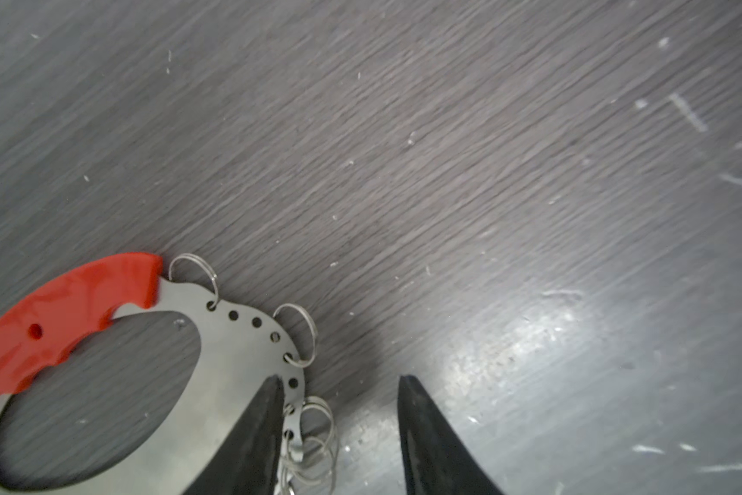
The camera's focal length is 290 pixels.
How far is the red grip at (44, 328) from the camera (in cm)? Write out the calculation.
Actual size ≈ 2.9 cm
Opposite edges: (23, 298), (66, 359)
Size in pixels = √((66 - 23)² + (359 - 298)²) = 75 px
Depth = focal length · actual size / size in pixels = 290 · 2.9 / 75 = 11.2 cm
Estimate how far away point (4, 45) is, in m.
0.128
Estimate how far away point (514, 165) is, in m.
0.109
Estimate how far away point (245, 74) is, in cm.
11.8
